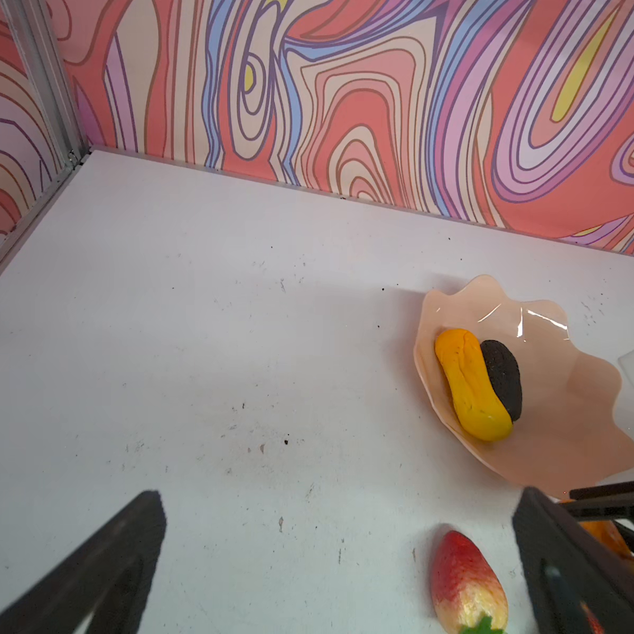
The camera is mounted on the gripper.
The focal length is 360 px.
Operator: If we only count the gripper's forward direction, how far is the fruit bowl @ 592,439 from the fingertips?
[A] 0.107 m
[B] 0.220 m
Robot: B
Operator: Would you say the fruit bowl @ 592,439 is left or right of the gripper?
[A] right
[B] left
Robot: A
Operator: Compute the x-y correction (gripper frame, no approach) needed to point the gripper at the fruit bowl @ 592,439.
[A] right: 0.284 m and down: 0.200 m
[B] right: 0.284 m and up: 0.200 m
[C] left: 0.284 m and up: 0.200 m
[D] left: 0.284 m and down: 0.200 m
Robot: A
